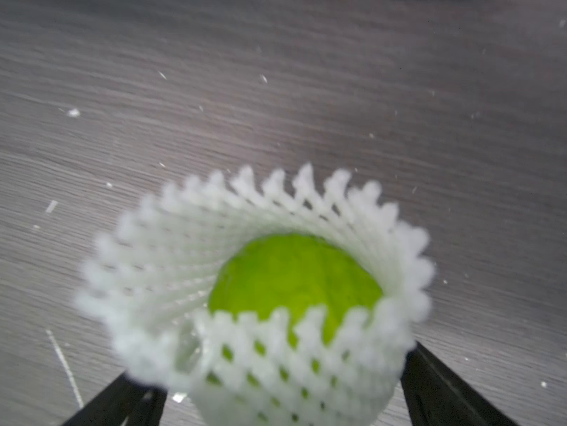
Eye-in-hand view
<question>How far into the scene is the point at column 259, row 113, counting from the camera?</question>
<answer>Approximately 0.137 metres</answer>
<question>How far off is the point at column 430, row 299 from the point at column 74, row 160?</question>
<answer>Approximately 0.225 metres</answer>
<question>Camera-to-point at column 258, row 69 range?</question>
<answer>Approximately 0.136 metres</answer>
